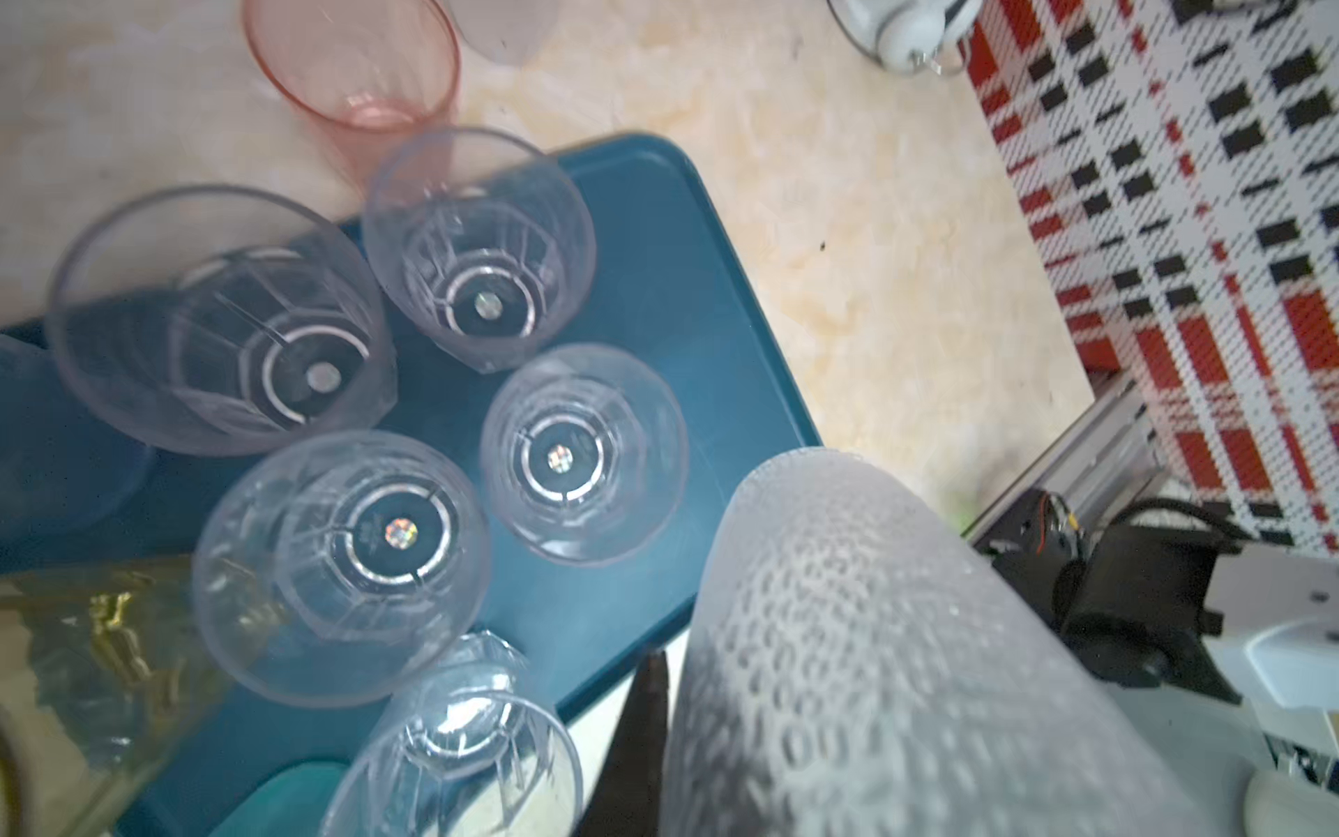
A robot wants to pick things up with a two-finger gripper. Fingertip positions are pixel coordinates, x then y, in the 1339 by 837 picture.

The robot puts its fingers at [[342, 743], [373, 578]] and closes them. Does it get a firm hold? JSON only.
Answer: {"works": true}

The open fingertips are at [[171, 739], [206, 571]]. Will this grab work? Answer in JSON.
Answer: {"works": false, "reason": "finger_hits_object"}

